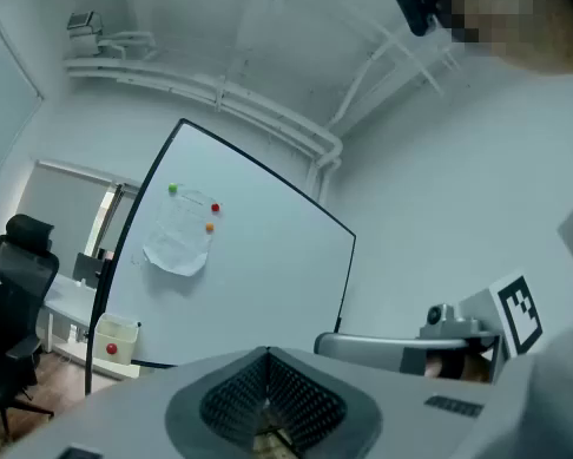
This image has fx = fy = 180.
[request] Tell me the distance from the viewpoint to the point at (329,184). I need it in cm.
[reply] 221.1 cm
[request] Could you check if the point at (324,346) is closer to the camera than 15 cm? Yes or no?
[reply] yes
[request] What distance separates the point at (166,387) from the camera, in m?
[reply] 0.047 m
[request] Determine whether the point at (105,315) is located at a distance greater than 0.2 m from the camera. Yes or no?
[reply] yes
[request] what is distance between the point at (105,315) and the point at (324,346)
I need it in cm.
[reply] 62.0 cm
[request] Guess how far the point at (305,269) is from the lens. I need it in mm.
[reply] 879 mm
